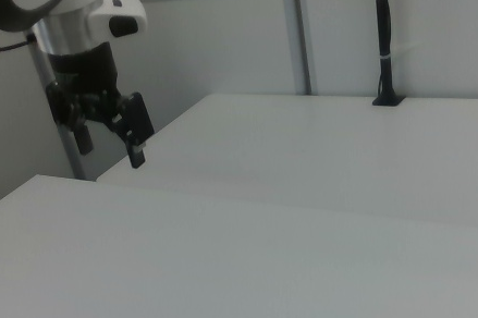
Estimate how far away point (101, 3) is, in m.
0.76
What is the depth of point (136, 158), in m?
0.87
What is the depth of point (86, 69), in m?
0.78
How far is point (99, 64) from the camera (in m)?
0.79
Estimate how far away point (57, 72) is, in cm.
79.5
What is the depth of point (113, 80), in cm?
81.6
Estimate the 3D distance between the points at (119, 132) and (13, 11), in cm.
22.3
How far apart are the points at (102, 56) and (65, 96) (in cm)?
10.7
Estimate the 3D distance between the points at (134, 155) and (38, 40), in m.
0.18
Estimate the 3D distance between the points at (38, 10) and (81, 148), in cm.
26.6
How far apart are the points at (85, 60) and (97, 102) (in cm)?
6.7
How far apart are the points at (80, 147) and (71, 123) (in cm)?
3.9
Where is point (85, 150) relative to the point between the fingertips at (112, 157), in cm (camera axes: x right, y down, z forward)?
-4.1, -1.1, 1.3
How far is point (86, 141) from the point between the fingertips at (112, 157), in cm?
4.6
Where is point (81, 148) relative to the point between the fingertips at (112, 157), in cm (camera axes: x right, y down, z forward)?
-4.5, -1.3, 0.6
